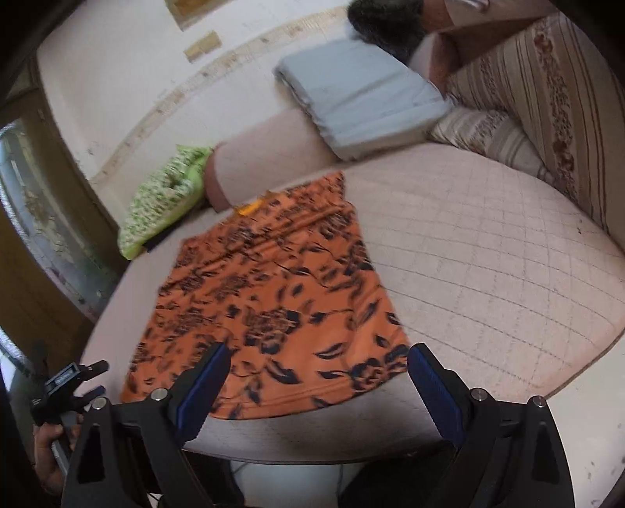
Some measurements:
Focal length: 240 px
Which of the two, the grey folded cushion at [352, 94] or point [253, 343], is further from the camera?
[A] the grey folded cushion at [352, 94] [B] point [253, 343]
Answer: [A] the grey folded cushion at [352, 94]
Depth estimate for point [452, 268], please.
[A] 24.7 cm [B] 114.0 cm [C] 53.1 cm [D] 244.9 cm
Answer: [A] 24.7 cm
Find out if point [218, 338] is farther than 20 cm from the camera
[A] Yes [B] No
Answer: [A] Yes
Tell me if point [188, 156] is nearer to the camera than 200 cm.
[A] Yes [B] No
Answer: [A] Yes
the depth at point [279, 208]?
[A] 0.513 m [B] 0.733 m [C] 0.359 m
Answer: [A] 0.513 m
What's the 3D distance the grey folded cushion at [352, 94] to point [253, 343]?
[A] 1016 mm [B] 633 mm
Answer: [B] 633 mm
